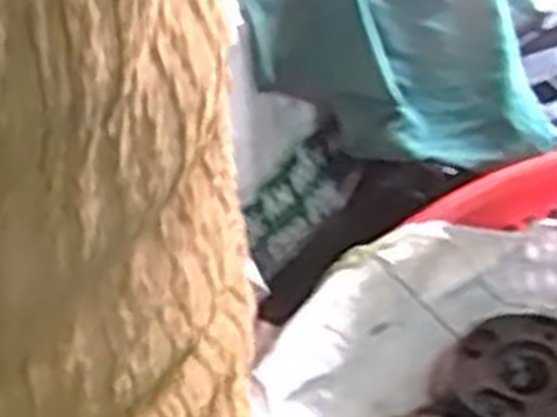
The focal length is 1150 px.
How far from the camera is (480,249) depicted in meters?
0.76

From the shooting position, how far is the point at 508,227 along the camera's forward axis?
0.77m

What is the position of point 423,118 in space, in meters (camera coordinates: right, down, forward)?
(0.102, -0.064, 0.808)

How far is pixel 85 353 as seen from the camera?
0.16 m

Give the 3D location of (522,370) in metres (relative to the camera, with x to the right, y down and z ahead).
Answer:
(0.166, 0.110, 0.767)

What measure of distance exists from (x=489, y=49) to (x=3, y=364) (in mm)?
682

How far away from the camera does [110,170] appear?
0.16 metres

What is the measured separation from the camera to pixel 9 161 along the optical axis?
5.77 inches

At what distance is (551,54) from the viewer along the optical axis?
873 millimetres

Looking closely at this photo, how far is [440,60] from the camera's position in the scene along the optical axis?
0.82m

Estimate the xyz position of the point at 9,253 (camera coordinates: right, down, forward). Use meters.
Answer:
(-0.034, 0.006, 0.151)

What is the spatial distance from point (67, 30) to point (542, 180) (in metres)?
0.63

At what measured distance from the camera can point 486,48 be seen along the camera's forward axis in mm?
805

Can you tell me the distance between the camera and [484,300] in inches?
31.13

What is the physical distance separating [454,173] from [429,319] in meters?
0.10

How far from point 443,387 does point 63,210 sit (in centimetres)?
64.4

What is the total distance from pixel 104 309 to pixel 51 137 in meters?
0.03

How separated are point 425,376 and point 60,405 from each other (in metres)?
0.64
